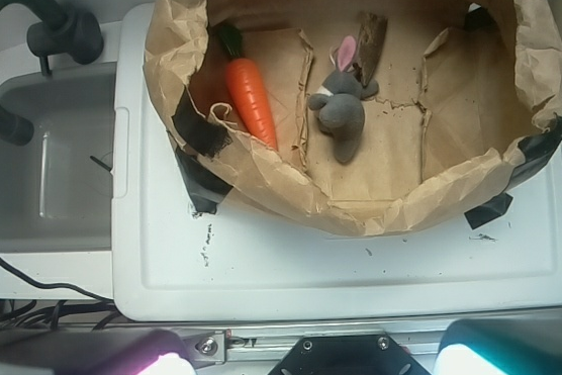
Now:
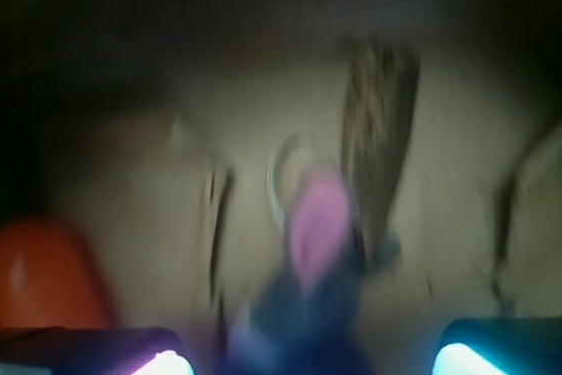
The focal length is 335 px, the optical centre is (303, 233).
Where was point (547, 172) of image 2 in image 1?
[442, 62]
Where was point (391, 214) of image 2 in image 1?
[375, 75]
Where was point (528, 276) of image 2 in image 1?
[434, 103]
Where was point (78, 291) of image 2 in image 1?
[259, 85]
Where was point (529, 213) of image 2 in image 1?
[434, 77]
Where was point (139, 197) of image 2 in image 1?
[279, 62]
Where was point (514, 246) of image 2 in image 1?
[428, 90]
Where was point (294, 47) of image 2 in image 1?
[340, 13]
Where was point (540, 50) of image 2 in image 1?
[438, 15]
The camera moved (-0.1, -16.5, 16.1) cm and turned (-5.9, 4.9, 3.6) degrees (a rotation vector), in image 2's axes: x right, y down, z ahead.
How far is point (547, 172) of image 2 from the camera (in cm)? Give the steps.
Same point in image 1: (442, 62)
Lens distortion: too large to triangulate
Estimated depth ≈ 11.6 cm
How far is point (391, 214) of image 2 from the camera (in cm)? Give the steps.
Same point in image 1: (375, 75)
Lens distortion: small
Corrected for the turn = (375, 75) rotated by (5.9, -4.9, -3.6) degrees = (337, 30)
Disparity in y = 30 - 214 = -184 px
Pixels from centre = 30 - 233 = -203 px
Depth = (focal length × move down - pixels from centre × move ahead) / disparity = (335 × (-16.5) - (-203) × 16.1) / (-184) = (-5527.5 - (-3268.3)) / (-184) = -2259.2 / (-184) = 12.3 cm
